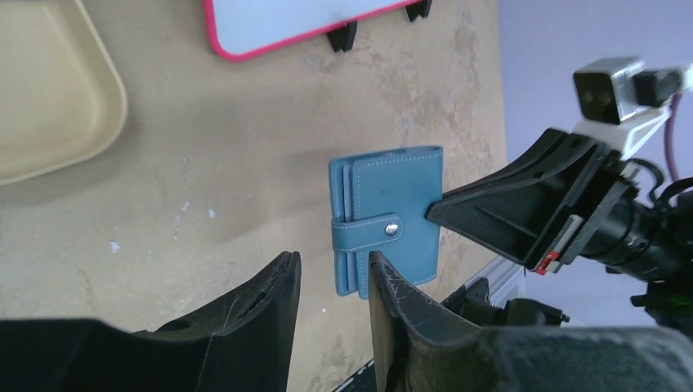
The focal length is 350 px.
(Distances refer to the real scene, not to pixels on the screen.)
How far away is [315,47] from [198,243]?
0.224 m

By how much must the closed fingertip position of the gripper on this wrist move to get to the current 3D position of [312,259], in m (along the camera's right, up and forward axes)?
(-0.033, -0.037, 0.218)

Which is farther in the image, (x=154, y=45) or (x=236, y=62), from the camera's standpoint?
(x=236, y=62)

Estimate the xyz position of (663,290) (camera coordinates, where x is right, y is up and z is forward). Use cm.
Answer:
(25.1, -7.3, 28.0)

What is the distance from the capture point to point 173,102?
0.866 feet

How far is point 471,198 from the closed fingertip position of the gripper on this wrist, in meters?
0.143

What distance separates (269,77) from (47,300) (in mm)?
234

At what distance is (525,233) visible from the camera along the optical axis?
0.841ft

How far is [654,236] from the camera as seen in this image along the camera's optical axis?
25.7cm

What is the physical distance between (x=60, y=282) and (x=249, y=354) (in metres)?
0.219

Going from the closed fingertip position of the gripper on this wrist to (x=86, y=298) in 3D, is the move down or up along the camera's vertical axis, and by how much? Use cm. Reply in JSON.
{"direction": "down", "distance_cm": 4.0}

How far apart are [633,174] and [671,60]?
489 millimetres

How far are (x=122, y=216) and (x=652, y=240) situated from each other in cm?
38.3

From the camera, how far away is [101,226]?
0.234m

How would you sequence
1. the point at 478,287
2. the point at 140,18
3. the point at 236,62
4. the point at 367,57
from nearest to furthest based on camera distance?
the point at 140,18 < the point at 236,62 < the point at 367,57 < the point at 478,287

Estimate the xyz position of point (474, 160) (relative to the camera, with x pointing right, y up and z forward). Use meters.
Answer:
(0.216, 0.069, 0.618)

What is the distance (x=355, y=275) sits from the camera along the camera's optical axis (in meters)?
0.249

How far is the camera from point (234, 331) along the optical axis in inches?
2.63

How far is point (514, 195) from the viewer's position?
0.828 ft

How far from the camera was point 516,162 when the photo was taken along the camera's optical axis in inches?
10.67

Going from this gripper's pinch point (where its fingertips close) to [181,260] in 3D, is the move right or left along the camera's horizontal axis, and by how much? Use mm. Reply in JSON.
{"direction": "left", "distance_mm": 125}

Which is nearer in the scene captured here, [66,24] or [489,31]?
[66,24]

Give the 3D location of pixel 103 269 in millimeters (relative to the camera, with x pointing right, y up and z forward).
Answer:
(-168, -48, 235)

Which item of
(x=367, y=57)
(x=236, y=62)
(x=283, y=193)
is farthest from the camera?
(x=367, y=57)

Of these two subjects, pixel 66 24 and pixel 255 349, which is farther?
pixel 66 24

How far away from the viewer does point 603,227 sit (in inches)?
9.79

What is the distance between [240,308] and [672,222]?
1.010 feet
